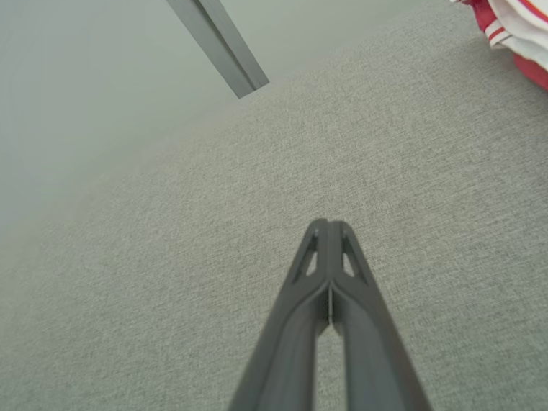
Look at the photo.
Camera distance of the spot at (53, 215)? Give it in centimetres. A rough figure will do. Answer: 49
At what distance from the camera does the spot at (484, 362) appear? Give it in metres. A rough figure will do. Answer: 0.12
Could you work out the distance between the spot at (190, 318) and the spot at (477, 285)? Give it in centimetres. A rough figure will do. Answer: 16
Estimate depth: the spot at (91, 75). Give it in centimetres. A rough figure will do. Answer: 72
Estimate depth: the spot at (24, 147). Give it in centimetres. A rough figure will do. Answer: 84
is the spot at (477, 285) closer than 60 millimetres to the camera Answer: No.
